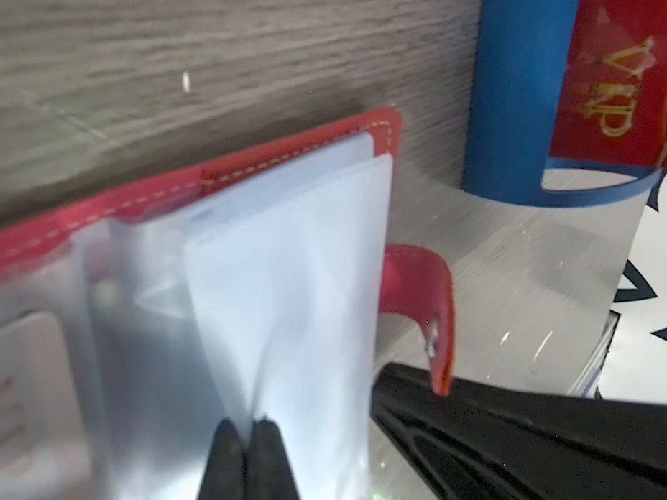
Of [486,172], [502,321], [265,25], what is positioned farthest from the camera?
[502,321]

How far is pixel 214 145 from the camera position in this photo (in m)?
0.082

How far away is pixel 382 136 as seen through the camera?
0.121 m

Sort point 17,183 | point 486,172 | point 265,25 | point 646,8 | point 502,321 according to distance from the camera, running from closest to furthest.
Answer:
point 17,183
point 265,25
point 646,8
point 486,172
point 502,321

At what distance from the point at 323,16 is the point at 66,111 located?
54 millimetres

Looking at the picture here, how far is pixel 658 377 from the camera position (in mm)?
730

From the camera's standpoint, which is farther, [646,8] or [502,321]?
[502,321]

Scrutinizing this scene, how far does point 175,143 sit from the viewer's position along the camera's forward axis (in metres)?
0.076

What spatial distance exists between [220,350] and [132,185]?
1.42 inches

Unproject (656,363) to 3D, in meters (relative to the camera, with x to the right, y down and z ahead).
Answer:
(0.391, 0.124, 0.725)

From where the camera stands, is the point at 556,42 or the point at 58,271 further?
the point at 556,42

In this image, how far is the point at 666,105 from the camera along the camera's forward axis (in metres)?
0.153

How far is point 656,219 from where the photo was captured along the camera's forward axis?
65.7 centimetres

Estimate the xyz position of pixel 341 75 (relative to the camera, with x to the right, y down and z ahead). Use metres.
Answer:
(0.001, -0.035, 0.103)

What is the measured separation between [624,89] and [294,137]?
107 millimetres

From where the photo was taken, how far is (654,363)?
28.59 inches

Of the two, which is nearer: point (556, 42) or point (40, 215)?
point (40, 215)

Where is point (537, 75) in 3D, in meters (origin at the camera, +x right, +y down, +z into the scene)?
(0.056, -0.047, 0.146)

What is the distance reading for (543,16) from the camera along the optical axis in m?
0.138

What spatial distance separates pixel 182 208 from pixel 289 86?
0.032 metres

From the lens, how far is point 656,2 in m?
0.139

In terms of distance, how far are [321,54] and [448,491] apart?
0.358 feet
